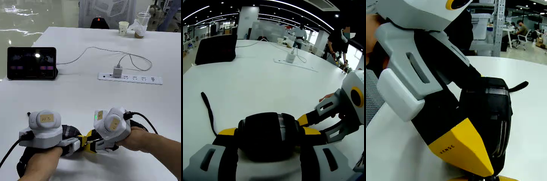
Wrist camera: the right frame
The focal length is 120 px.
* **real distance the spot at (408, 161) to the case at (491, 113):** 5 inches
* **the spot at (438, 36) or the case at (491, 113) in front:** the case at (491, 113)
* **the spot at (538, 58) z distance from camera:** 115 inches
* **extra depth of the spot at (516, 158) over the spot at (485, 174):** 2 inches
